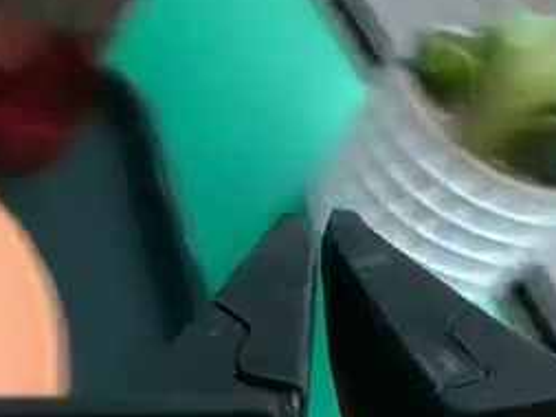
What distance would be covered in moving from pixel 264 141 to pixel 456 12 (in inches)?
93.29

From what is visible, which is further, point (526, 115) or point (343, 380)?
point (526, 115)

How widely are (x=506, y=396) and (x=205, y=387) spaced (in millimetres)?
24

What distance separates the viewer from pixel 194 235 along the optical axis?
40.2cm

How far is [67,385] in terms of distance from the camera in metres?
0.32

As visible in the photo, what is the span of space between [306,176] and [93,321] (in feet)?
0.60

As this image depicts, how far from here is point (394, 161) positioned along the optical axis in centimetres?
36.4

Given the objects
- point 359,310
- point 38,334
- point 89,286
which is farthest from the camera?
point 89,286

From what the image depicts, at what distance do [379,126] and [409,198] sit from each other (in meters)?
0.04

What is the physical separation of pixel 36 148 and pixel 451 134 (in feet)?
0.69

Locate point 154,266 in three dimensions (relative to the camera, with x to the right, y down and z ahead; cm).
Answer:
(-6.2, 2.9, 36.9)

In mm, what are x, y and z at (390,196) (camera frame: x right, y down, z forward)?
(57, -7, 370)

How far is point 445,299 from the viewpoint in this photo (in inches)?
3.03

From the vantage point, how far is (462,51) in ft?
1.20

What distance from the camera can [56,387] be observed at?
285 mm

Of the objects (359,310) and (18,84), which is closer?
(359,310)

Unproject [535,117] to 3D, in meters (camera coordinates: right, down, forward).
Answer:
(0.123, -0.044, 0.343)

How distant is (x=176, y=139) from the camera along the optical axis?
0.45 meters

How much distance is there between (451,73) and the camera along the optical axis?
1.184 feet

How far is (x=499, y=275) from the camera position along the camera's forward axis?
38.4 cm

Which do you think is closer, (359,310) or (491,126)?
(359,310)

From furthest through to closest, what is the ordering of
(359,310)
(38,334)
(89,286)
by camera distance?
1. (89,286)
2. (38,334)
3. (359,310)
